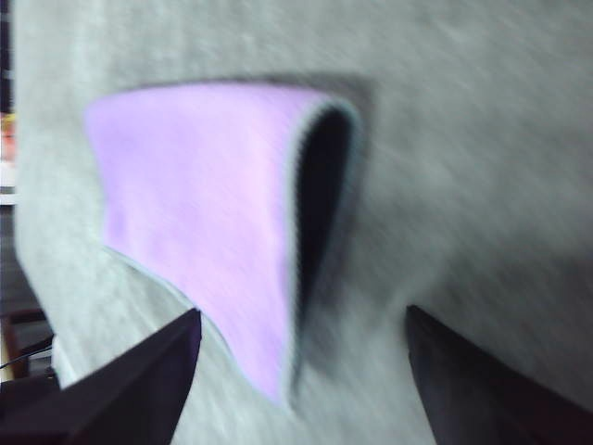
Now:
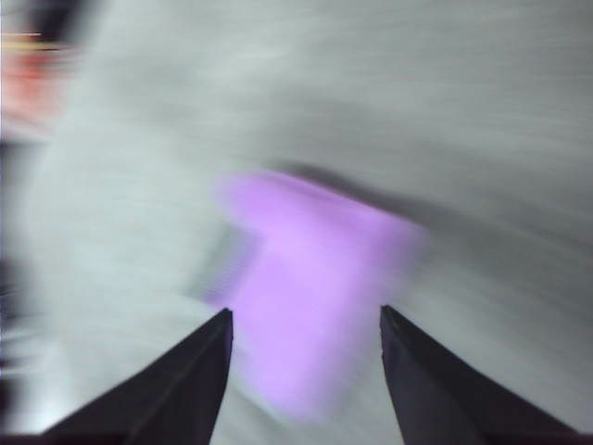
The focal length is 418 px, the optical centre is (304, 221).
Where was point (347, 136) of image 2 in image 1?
[158, 36]
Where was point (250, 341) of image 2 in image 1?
[136, 253]
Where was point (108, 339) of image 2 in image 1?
[84, 307]
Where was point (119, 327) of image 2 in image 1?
[87, 294]
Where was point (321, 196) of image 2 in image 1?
[143, 97]
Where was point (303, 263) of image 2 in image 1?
[146, 165]
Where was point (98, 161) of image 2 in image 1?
[55, 165]
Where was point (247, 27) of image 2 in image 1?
out of view
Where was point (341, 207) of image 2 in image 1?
[154, 98]
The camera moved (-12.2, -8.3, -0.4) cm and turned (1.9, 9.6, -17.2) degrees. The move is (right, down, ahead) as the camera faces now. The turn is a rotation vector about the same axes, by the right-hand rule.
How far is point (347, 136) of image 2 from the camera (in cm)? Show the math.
Match in image 1: (158, 36)
Lens distortion: small
Without the rotation = (158, 36) rotated by (-1.9, -9.6, 17.2) degrees = (143, -6)
Parallax in x = 143 − 347 = -204 px
Pixels from centre = 143 − 304 = -161 px
Depth = (focal length × move right − pixels from centre × move ahead) / parallax = (418 × (-12.2) − (-161) × (-0.4)) / (-204) = (-5099.6 − 64.4) / (-204) = -5164 / (-204) = 25.3 cm
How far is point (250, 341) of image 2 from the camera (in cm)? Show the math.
Match in image 1: (136, 253)
Lens distortion: small
Without the rotation = (136, 253) rotated by (-1.9, -9.6, 17.2) degrees = (44, 203)
Parallax in x = 44 − 250 = -206 px
Pixels from centre = 44 − 304 = -260 px
Depth = (focal length × move right − pixels from centre × move ahead) / parallax = (418 × (-12.2) − (-260) × (-0.4)) / (-206) = (-5099.6 − 104) / (-206) = -5203.6 / (-206) = 25.3 cm
